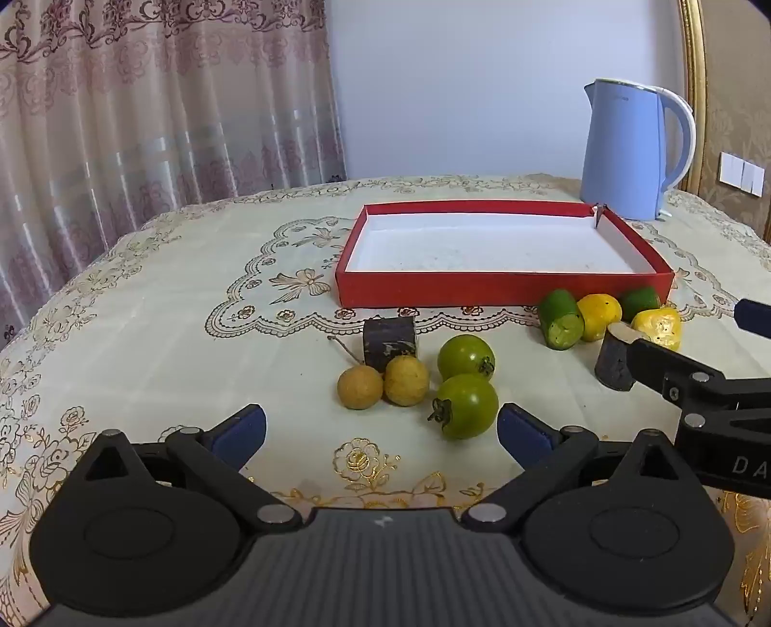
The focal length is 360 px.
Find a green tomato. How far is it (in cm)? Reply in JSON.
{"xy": [467, 399], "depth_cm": 17.5}
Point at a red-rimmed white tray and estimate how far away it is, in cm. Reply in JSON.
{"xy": [427, 253], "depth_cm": 37.7}
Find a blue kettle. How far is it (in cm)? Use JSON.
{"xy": [625, 159], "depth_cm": 43.1}
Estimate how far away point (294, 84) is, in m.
1.073
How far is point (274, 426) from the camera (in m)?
0.204
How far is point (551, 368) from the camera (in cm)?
22.7
